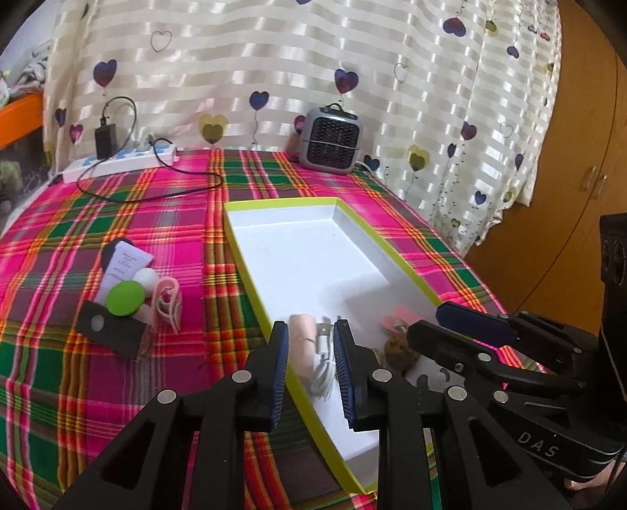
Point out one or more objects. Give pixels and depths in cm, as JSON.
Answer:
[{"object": "power strip", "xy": [120, 161], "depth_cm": 33.8}, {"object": "grey heater", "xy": [332, 138], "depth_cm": 45.1}, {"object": "pink tube", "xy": [304, 341], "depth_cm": 16.5}, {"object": "white ball", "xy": [146, 278], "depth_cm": 16.6}, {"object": "looped pink strap", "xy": [168, 303], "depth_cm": 16.5}, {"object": "white card", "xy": [125, 262], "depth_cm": 17.0}]

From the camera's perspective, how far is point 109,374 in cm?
11.6

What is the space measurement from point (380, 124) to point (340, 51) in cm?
21.0

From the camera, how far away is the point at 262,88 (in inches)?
16.97

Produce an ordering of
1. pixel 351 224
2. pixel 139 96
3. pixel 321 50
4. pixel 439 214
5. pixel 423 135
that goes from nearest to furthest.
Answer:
pixel 351 224 < pixel 139 96 < pixel 321 50 < pixel 423 135 < pixel 439 214

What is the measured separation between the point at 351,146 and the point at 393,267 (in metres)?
0.311

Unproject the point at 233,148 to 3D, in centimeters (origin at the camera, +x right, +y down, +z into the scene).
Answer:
(-18.0, -24.4, 51.4)

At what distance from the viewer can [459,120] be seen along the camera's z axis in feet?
1.721

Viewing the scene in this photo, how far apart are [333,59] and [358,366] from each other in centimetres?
59.1

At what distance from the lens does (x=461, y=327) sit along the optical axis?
140mm

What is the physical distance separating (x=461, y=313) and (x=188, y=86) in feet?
1.870

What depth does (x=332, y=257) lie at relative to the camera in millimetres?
273

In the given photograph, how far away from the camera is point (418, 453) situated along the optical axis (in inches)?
1.65

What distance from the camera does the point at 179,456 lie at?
45mm

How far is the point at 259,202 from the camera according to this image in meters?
0.272

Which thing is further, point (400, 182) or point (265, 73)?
point (400, 182)

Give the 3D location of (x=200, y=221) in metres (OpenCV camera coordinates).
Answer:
(-0.134, -0.041, 0.275)

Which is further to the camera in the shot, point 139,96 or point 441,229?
point 441,229
